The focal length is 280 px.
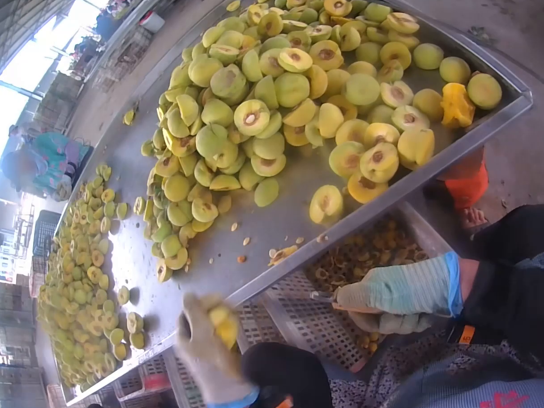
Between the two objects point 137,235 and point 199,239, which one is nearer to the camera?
point 199,239

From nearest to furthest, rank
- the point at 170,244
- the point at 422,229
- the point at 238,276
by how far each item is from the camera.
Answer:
the point at 422,229, the point at 238,276, the point at 170,244

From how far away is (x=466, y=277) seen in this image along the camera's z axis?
0.685 ft

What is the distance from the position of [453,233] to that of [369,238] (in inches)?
10.24

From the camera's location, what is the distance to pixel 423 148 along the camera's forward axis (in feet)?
1.09

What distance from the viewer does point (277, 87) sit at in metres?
0.42

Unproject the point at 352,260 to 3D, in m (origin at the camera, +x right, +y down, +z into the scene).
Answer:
(0.240, 0.168, 0.793)

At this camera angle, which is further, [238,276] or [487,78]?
[238,276]

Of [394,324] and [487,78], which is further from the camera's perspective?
[487,78]

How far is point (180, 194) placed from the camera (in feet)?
1.93

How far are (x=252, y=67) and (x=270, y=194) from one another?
23.9cm

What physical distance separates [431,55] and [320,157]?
11.47 inches

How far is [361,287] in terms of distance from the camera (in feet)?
0.83

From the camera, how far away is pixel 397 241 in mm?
726

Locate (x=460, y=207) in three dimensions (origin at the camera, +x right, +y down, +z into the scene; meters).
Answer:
(0.507, -0.006, 0.620)

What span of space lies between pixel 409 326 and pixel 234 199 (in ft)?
1.43

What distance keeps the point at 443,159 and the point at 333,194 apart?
0.560 ft

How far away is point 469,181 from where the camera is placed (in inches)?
19.20

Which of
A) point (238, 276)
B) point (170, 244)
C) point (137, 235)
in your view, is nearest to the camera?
point (238, 276)

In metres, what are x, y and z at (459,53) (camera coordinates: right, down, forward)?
(0.324, -0.294, 0.363)

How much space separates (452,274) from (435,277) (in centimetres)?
1.8

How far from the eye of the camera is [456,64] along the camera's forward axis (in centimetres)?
34.4

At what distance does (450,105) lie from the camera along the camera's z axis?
1.096 feet
